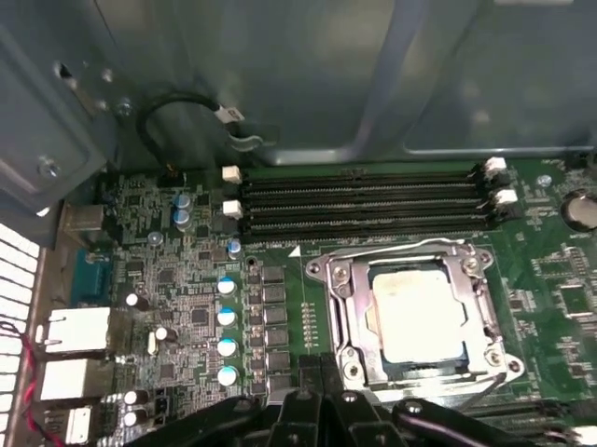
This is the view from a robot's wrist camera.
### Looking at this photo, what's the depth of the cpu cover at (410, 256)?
Around 0.194 metres

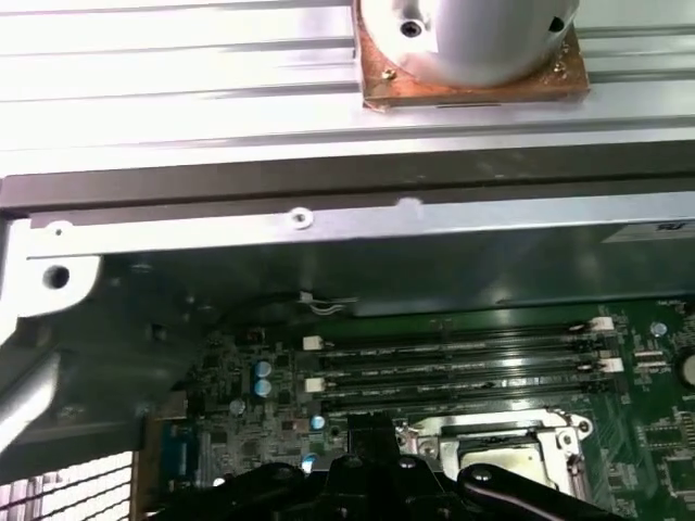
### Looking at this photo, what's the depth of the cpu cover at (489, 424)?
Around 0.215 metres

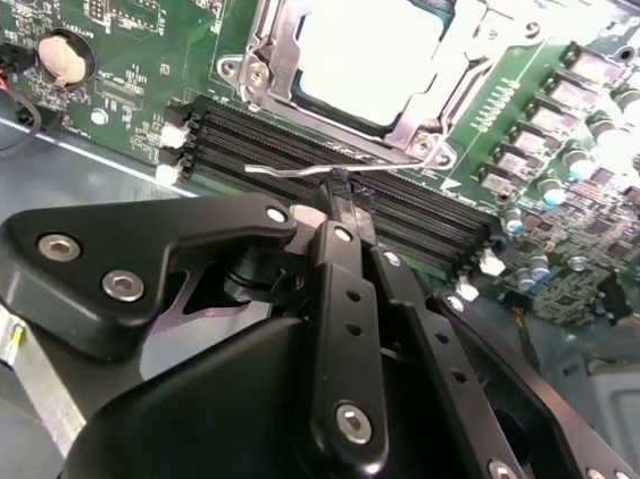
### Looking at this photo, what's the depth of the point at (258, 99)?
Around 0.177 metres

